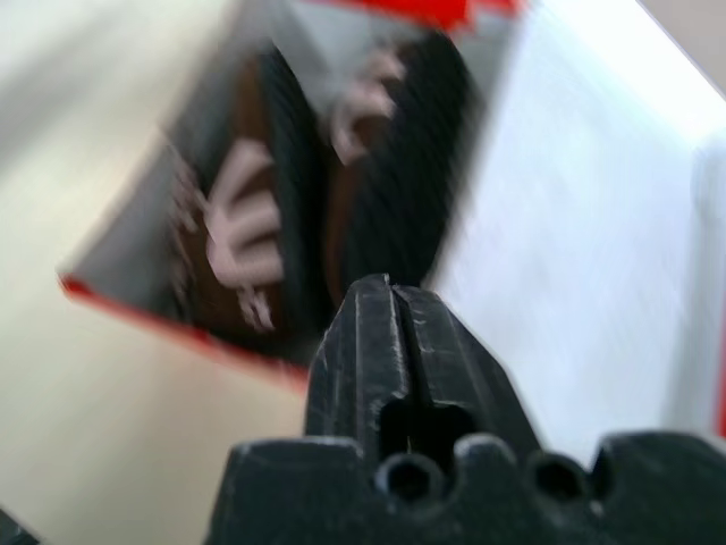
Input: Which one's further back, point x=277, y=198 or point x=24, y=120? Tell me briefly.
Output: Between point x=277, y=198 and point x=24, y=120, the more distant from the lens is point x=24, y=120.
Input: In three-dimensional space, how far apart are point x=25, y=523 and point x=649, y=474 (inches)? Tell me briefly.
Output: The distance of point x=25, y=523 from point x=649, y=474 is about 10.8 inches.
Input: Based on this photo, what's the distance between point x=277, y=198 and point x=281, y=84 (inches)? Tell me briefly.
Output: A string stretched from point x=277, y=198 to point x=281, y=84 would measure 2.2 inches.
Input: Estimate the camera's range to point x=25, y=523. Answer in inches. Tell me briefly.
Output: In this image, the depth of point x=25, y=523 is roughly 8.5 inches.
